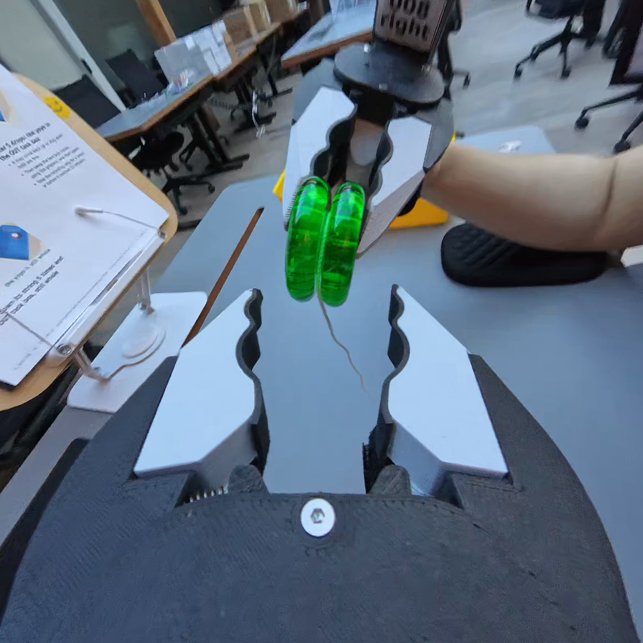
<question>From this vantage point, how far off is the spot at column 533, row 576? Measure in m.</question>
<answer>0.044</answer>
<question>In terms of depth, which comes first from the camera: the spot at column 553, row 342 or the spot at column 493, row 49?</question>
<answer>spot at column 553, row 342</answer>
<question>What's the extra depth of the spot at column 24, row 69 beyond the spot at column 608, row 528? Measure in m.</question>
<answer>3.058</answer>
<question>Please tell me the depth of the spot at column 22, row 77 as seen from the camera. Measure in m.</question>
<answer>0.337</answer>
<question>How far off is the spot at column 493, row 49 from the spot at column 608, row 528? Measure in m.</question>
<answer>4.491</answer>
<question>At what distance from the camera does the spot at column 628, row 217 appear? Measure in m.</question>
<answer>0.285</answer>
